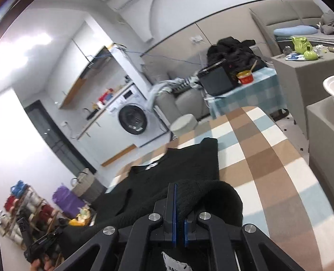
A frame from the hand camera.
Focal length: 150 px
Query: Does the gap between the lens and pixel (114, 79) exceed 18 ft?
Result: No.
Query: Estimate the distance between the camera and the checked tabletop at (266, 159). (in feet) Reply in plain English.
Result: The checked tabletop at (266, 159) is at a depth of 0.8 ft.
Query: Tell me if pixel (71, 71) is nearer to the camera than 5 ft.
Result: No.
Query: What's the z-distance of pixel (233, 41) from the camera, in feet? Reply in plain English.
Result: The distance from the camera to pixel (233, 41) is 6.1 ft.
